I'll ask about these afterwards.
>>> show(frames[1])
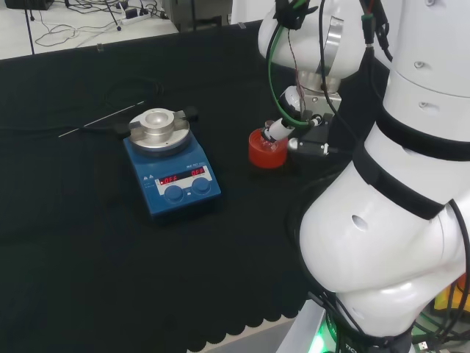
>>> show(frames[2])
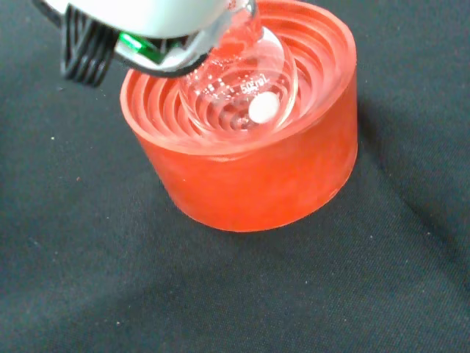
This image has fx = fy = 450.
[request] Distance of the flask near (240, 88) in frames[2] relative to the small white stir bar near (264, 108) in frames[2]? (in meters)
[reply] 0.012m
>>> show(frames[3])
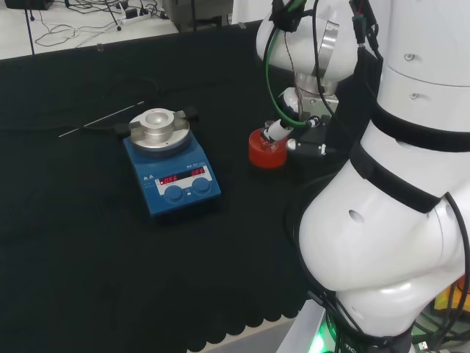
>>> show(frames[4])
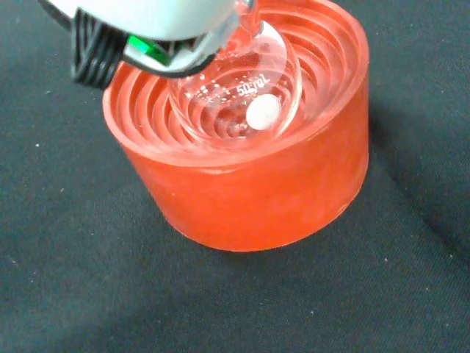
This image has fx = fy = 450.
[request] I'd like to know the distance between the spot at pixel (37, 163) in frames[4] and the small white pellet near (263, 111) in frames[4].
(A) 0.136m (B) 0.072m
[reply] A
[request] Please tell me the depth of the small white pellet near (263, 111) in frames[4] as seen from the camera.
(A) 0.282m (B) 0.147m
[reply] B
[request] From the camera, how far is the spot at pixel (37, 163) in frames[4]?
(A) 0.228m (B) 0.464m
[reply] A
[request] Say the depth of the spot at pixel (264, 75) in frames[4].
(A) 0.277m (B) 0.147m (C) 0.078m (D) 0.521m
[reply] B
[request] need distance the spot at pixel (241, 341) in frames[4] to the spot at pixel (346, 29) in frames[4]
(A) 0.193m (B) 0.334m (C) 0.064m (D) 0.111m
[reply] D
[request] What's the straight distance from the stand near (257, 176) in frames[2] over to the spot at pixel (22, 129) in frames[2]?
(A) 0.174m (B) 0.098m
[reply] A
